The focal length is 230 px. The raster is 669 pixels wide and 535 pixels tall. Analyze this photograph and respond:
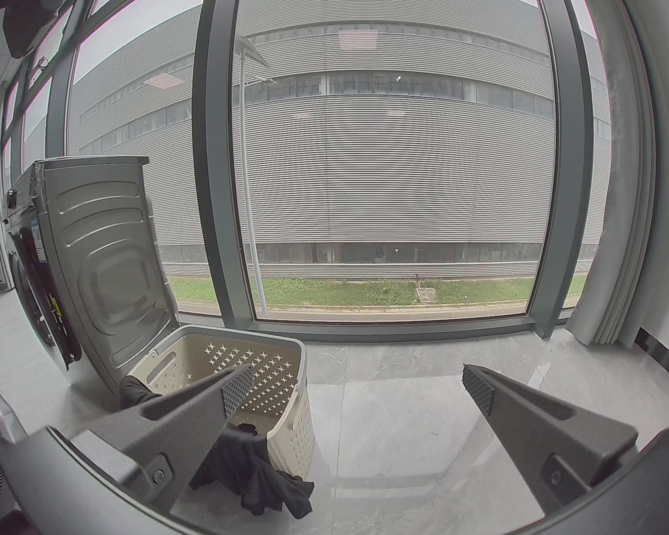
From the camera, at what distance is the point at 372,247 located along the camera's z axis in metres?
0.905

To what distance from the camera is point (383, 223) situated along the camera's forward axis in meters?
0.864

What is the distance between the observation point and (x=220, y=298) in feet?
2.913

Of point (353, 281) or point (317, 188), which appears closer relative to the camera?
point (317, 188)

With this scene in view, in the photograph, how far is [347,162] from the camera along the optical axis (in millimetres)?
788

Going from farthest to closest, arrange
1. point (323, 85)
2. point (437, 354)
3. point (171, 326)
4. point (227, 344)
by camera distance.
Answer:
point (437, 354) > point (171, 326) > point (323, 85) > point (227, 344)

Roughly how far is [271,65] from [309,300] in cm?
100.0

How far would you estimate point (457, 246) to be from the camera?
867mm

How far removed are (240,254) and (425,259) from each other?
80.2 centimetres

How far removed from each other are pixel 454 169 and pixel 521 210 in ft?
1.233

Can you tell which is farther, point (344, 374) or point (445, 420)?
point (344, 374)

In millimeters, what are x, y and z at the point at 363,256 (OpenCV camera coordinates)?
(120, -44, 923)

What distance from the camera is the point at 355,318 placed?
1038mm

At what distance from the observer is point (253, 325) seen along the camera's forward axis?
1063 mm

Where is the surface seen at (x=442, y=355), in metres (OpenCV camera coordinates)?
(0.453, 0.379, 0.866)

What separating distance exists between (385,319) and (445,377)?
0.373 metres

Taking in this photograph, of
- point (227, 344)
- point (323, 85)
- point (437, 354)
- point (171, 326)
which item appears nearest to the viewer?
point (227, 344)

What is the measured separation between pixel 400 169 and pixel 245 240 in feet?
2.332

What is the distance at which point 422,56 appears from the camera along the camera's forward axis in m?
0.591

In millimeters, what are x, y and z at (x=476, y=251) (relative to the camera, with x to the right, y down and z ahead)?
(614, -62, 866)

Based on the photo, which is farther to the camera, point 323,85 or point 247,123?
point 247,123

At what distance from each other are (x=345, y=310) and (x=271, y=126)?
33.01 inches

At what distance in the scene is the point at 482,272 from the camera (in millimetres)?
899
